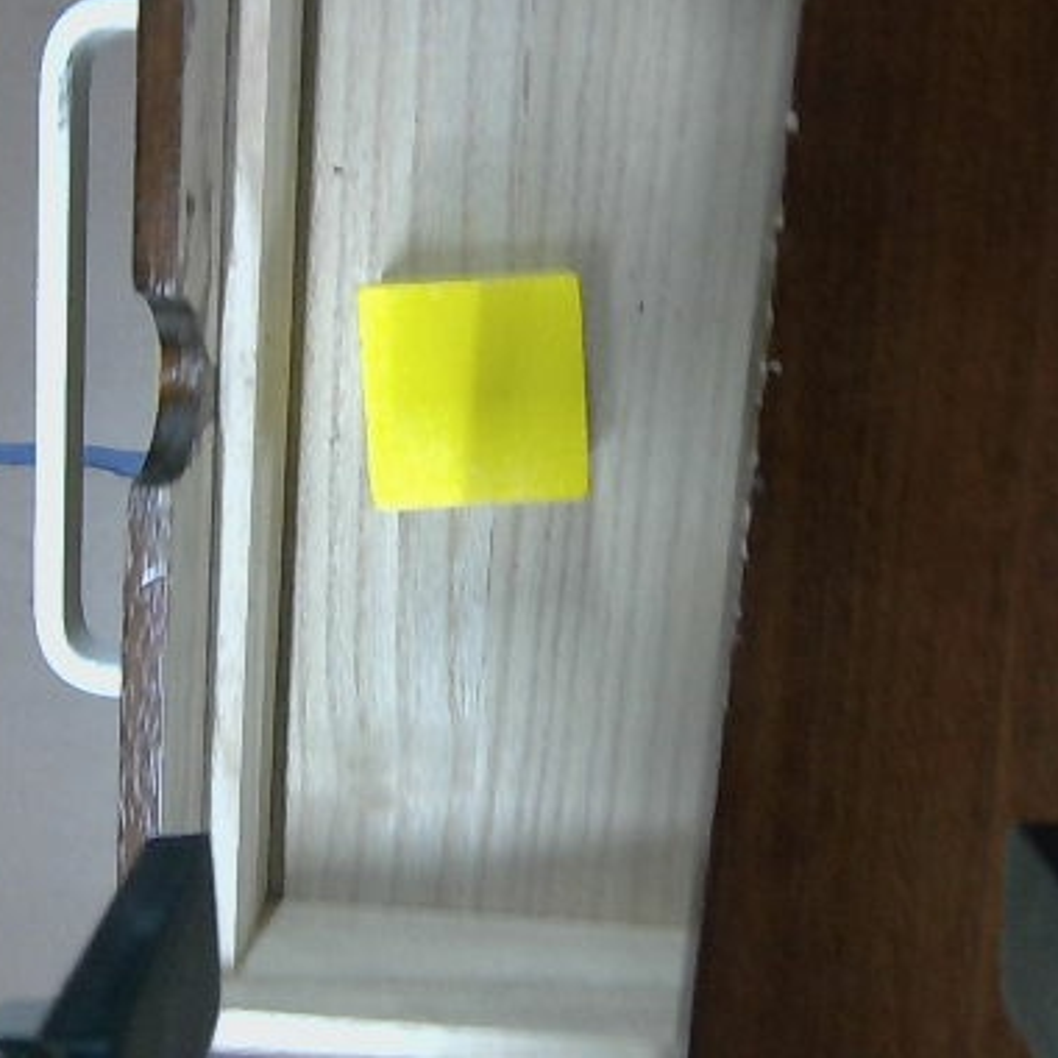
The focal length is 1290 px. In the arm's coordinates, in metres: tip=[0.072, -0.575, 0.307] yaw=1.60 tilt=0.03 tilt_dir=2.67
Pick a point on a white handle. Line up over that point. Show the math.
White handle: at (107, 15)
Going straight down, the gripper lands at: (544, 552)
Gap right in the image ≈ -0.097 m
Gap up in the image ≈ 0.133 m
Image right, in the arm's axes = (cos(yaw), sin(yaw)) = (cos(1.60), sin(1.60)) = (-0.029, 1.000)
Image up, in the arm's axes = (-sin(yaw), cos(yaw)) = (-1.000, -0.029)
Move = gap right × image right + gap up × image up = -0.097 × (-0.029, 1.000) + 0.133 × (-1.000, -0.029) = (-0.130, -0.101) m
Target = tip + move = (0.072, -0.575) + (-0.130, -0.101) = (-0.058, -0.676) m
Length of the move = √((-0.130)² + (-0.101)²) = 0.165 m
Already lined up (within 0.02 m)? 0.165 ≥ 0.02, so no
